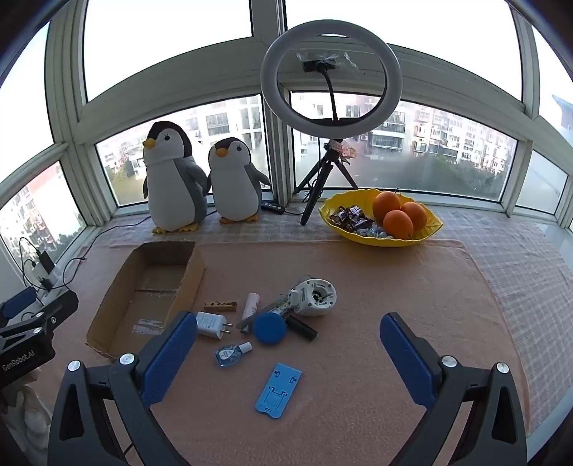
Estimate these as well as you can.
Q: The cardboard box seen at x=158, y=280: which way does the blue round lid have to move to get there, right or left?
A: left
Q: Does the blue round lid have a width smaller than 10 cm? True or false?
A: true
